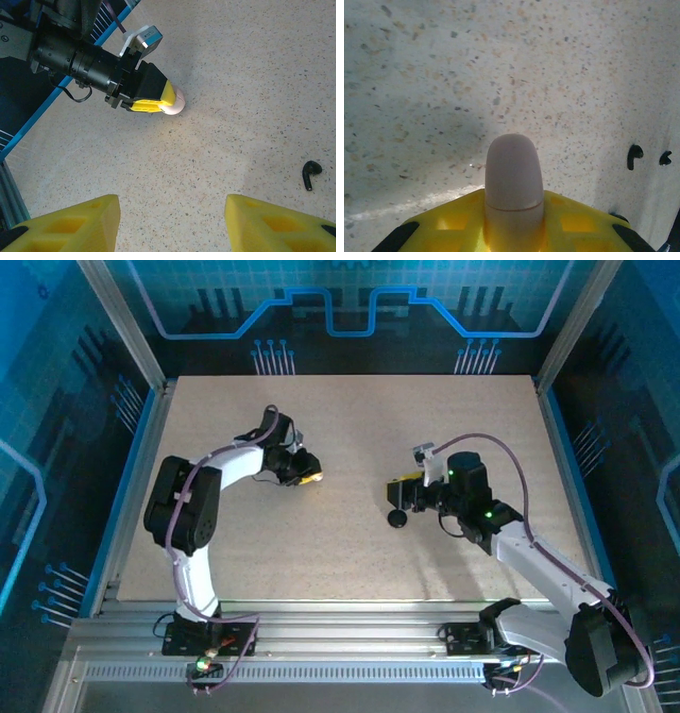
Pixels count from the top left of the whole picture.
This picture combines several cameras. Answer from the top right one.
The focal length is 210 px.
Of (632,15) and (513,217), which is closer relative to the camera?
(513,217)

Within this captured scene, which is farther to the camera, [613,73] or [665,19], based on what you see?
[665,19]

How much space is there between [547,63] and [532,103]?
0.087ft

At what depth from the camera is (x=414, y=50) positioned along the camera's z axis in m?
0.082

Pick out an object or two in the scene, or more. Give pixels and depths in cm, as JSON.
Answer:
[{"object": "closed pale-pink pebble-shaped case", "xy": [513, 178], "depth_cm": 6.4}]

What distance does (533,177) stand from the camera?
6.8 centimetres

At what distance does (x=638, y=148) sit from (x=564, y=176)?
0.397ft

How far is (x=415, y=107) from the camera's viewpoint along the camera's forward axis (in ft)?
0.291

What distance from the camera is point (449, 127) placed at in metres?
0.100

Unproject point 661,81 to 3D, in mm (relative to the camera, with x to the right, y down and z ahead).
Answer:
(178, -53, 241)

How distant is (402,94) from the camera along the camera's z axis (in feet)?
0.277

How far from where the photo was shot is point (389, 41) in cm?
7.7

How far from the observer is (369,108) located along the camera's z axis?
0.079 metres

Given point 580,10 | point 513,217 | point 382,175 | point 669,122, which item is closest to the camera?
point 513,217

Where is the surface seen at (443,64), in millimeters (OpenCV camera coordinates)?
(-30, -27, 91)

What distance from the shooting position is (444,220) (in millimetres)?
65

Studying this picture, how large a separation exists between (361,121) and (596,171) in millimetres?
196

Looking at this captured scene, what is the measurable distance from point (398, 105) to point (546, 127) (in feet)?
0.299
